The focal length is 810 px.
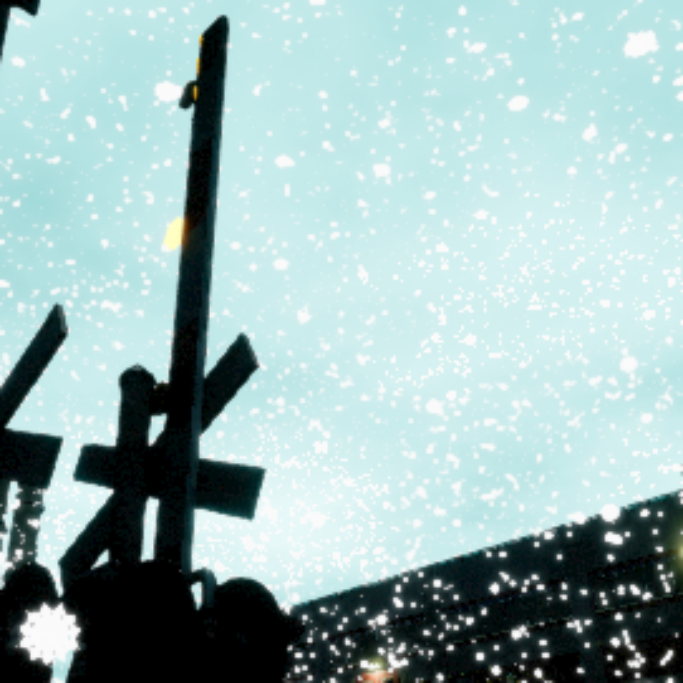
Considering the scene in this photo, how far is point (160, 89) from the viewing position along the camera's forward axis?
3453 mm

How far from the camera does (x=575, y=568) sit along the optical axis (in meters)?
35.2

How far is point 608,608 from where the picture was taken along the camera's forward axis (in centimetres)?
3364

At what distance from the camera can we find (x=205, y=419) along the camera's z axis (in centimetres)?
421

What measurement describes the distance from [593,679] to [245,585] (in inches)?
1321

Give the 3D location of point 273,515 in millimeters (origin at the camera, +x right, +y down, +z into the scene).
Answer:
(-682, 1736, 7686)

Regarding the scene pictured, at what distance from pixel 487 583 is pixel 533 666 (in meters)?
4.53

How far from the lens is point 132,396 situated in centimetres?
455

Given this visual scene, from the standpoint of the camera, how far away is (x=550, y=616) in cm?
3542

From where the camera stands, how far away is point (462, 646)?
37784mm

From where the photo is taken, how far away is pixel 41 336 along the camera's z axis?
3876 millimetres

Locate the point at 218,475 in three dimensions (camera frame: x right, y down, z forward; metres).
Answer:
(-0.64, 0.70, 4.02)

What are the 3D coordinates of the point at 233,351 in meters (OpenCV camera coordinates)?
(-0.59, 0.08, 4.26)

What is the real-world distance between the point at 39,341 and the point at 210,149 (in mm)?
1726

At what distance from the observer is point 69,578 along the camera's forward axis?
4.66m

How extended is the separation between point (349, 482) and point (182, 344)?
1027 inches

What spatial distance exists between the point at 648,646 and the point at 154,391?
108 ft
